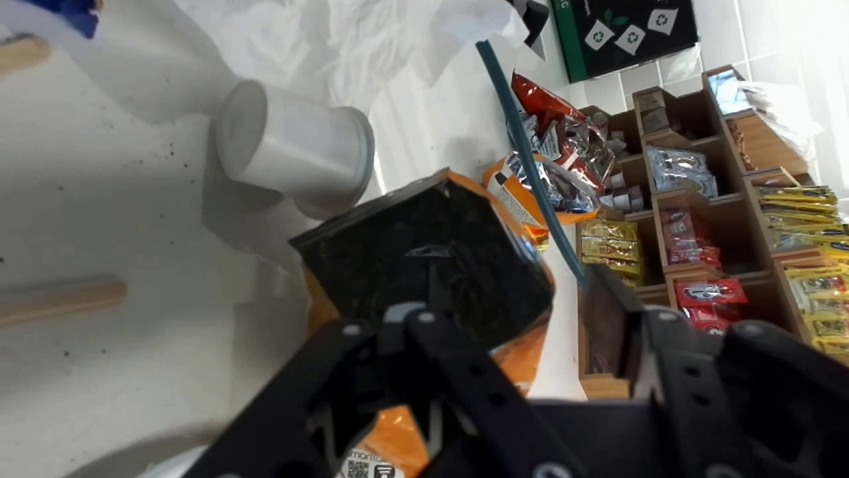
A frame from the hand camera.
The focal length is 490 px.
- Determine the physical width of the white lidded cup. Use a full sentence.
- The real-world width of the white lidded cup is close to 3.5 centimetres.
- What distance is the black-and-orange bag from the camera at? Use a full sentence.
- The depth at the black-and-orange bag is 16.4 centimetres.
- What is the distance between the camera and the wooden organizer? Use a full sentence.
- The depth at the wooden organizer is 66.5 centimetres.
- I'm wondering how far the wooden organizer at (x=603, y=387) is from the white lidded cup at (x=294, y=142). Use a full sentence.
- In the real scene, the white lidded cup and the wooden organizer are separated by 61.8 centimetres, point to point.
